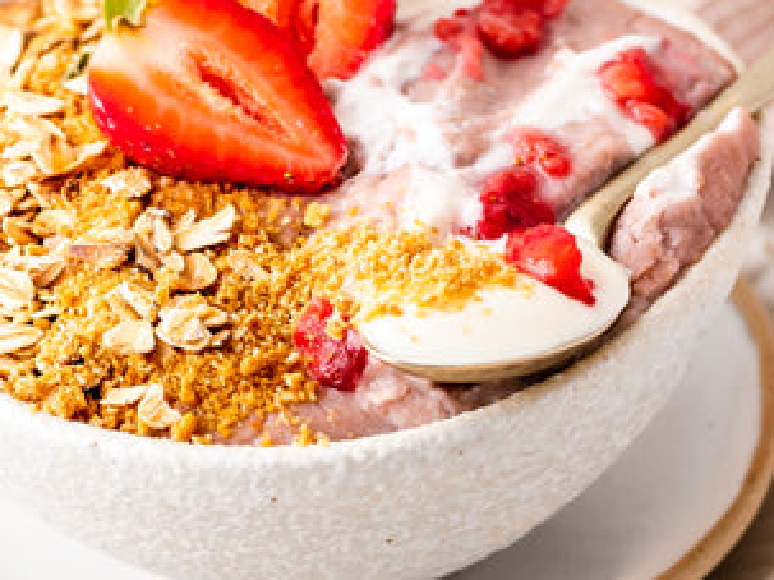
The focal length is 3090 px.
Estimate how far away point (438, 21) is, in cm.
46.8
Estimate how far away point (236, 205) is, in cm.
44.8
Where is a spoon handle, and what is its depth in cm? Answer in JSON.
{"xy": [765, 83], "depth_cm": 46.9}
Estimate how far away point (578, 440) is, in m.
0.437
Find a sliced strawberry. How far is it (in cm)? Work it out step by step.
Pixel: (215, 95)
Edge pixels: (98, 44), (346, 152)
Size in pixels = sqrt((346 - 98)**2 + (152 - 44)**2) = 270 px
True size ~ 3.9 cm
Distance from the camera = focal length * true size / size in pixels = 3090 * 3.9 / 270 = 44.6 cm
